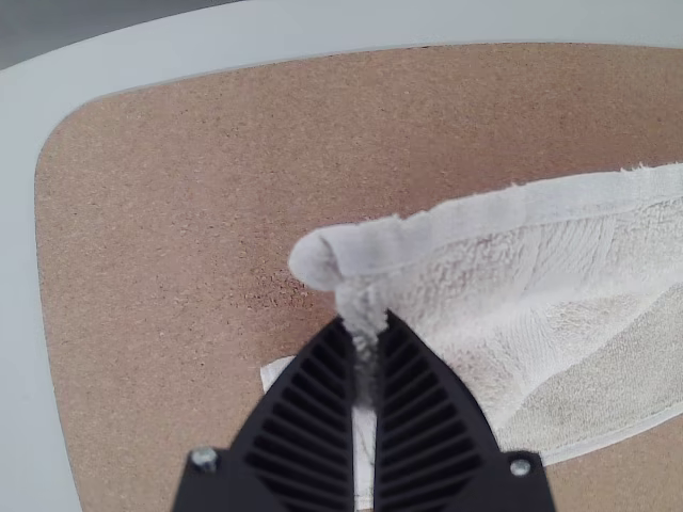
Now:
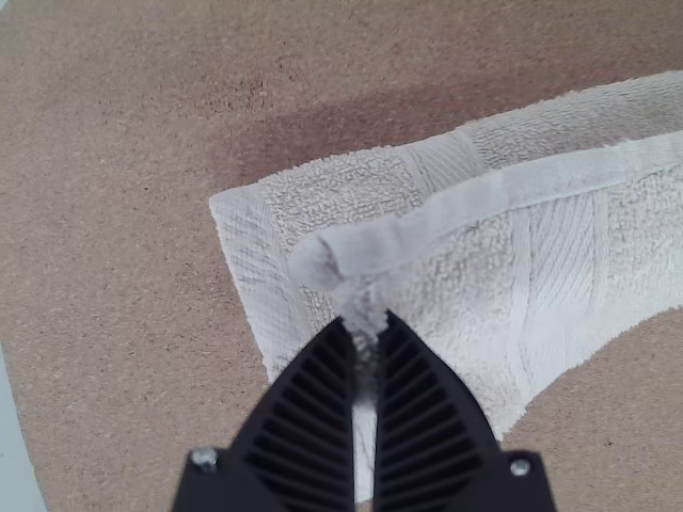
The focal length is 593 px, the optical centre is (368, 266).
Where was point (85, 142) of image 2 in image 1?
[145, 313]
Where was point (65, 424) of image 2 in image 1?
out of view
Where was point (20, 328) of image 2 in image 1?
[89, 458]
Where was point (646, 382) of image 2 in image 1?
out of view
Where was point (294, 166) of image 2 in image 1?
hidden
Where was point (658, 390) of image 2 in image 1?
out of view
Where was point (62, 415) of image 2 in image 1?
out of view
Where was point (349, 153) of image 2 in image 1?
hidden
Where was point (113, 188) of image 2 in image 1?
[173, 359]
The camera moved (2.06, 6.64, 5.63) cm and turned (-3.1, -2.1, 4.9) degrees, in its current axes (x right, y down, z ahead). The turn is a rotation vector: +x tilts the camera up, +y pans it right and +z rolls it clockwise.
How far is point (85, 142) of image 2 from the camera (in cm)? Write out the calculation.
Match in image 1: (145, 313)
Lens distortion: too large to triangulate
Depth by eye ~ 20.9 cm
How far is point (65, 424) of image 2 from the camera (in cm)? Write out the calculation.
Match in image 1: out of view, so can't triangulate
Depth by eye ~ 19.3 cm
